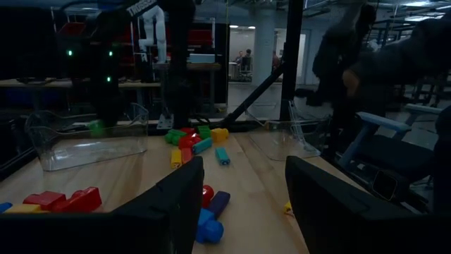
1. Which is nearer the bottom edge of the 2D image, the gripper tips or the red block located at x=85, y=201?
The red block located at x=85, y=201.
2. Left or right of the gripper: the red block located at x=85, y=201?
Left.
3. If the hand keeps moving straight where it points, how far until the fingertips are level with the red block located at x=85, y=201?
21 centimetres.
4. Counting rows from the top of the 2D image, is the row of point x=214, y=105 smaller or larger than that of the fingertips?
Smaller.
